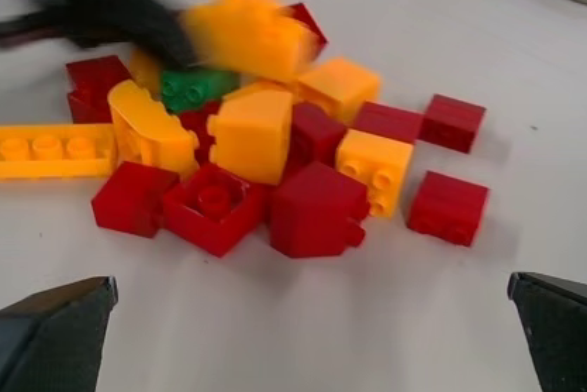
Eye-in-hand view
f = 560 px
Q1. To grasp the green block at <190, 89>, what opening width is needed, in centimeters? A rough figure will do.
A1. Approximately 2 cm.

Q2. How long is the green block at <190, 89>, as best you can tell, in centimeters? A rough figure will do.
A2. Approximately 4 cm.

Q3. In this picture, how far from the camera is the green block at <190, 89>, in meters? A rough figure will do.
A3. Approximately 0.28 m.

